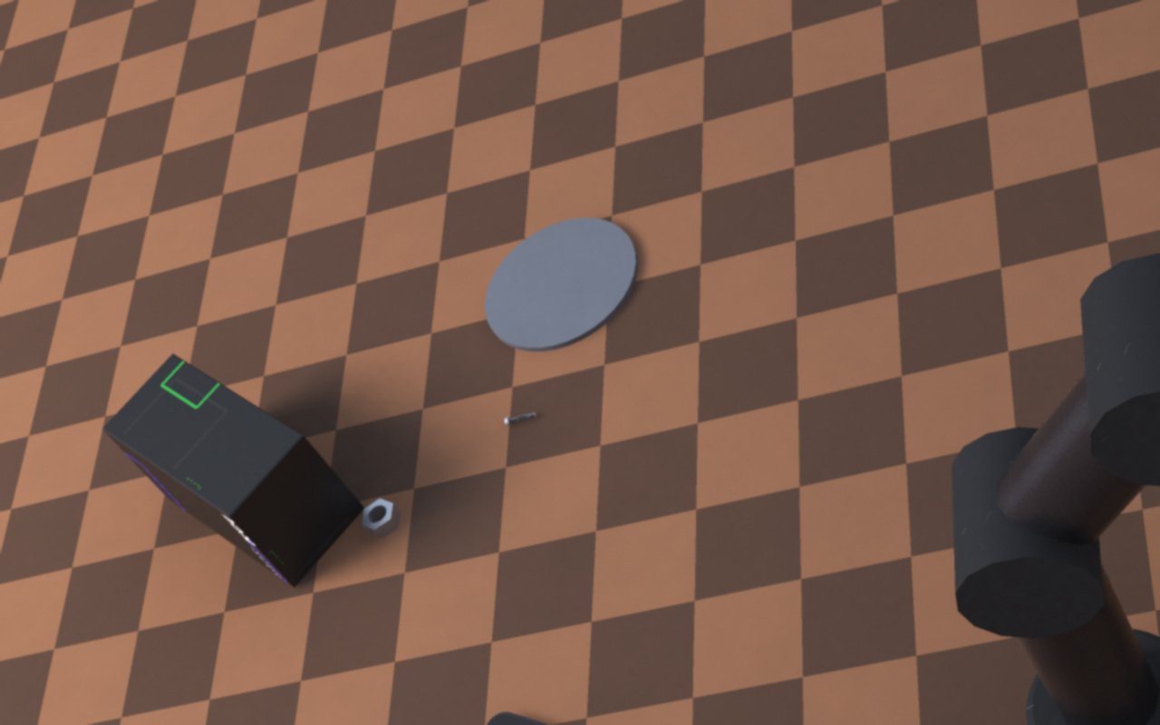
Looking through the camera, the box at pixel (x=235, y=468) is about 135cm away.
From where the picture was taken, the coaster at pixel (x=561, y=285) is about 144cm away.
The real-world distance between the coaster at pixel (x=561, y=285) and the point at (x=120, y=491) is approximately 31cm.
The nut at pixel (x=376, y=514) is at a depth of 139cm.
